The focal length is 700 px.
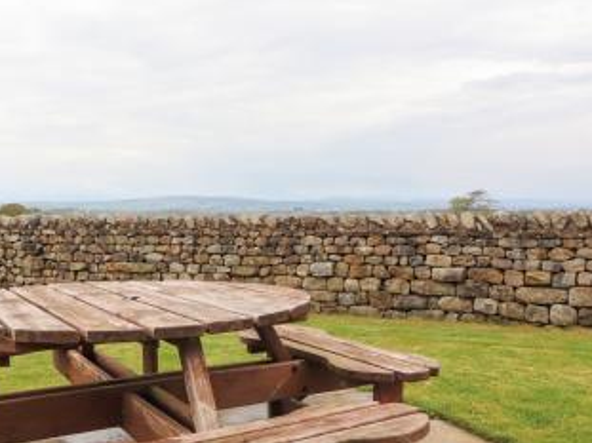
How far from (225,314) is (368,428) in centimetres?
84

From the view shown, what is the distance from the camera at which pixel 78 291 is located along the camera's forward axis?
13.0 ft

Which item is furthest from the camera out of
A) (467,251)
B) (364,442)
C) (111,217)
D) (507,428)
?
(111,217)

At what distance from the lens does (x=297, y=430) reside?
7.72 ft

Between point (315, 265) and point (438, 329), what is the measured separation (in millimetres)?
2550

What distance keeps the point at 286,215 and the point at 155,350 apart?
6.76m

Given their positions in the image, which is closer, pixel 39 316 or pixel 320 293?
pixel 39 316

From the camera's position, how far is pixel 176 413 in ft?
10.1

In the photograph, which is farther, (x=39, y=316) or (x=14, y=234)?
(x=14, y=234)

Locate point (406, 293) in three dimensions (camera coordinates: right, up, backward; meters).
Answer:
(1.58, -1.07, -10.14)

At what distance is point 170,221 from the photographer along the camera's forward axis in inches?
463

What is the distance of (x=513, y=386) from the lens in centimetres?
538

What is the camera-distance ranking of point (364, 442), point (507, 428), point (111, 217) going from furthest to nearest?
point (111, 217) > point (507, 428) > point (364, 442)

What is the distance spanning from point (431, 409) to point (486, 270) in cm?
547

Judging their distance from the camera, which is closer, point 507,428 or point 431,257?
point 507,428

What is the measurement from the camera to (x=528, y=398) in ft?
16.6

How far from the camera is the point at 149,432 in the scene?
292 centimetres

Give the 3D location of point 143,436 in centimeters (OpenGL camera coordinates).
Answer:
(-68, -96, -298)

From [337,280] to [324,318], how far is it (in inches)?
35.6

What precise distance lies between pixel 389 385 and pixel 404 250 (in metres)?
6.96

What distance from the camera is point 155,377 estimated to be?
3491mm

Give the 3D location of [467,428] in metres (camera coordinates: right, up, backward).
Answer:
(1.06, -1.30, -4.29)

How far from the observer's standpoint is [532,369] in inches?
241
